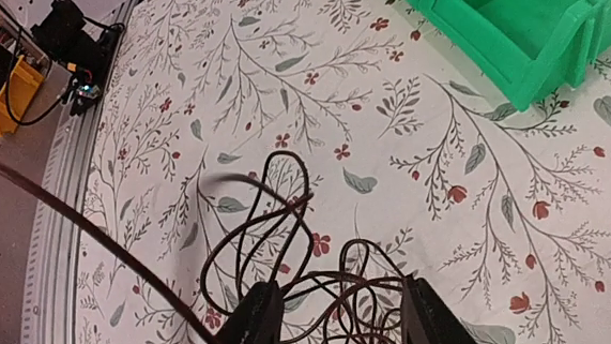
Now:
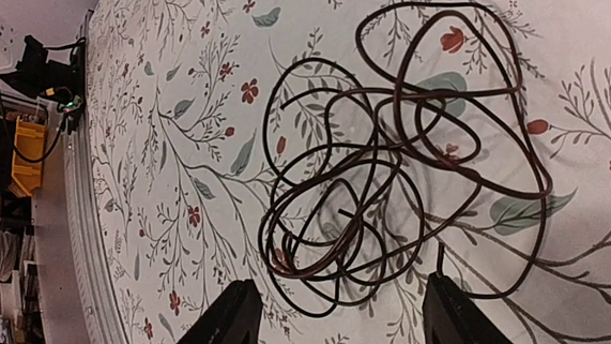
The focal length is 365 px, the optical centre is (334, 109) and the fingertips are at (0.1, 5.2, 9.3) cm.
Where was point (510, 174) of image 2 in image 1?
out of view
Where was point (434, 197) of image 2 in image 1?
out of view
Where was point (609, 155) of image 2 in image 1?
out of view
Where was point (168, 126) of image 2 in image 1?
[206, 212]
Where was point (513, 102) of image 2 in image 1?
out of view
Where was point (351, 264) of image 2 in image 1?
out of view
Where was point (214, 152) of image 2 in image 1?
[258, 277]
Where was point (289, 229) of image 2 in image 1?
out of view
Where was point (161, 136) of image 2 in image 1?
[193, 214]
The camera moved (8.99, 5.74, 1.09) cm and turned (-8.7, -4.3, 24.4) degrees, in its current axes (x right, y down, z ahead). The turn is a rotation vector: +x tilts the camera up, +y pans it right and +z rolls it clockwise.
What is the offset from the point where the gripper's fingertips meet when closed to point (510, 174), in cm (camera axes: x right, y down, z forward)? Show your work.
Match in image 1: out of view, so can't triangulate
Estimated depth ~ 12.3 cm
Right of the camera ~ 6.5 cm
Down from the camera ~ 2.4 cm
From the fingertips = (right, down, depth) - fingertips = (6.5, 2.4, 12.3) - (0.1, 5.2, 9.3) = (6.4, -2.8, 3.0) cm
Is that point where the fingertips would close? no
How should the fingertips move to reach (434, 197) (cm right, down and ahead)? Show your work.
Match in image 1: out of view, so can't triangulate
Estimated depth ~ 13.9 cm
Right of the camera ~ 4.0 cm
Down from the camera ~ 3.5 cm
From the fingertips = (right, down, depth) - fingertips = (4.0, 3.5, 13.9) - (0.1, 5.2, 9.3) = (3.9, -1.7, 4.6) cm
Is that point where the fingertips would close? no
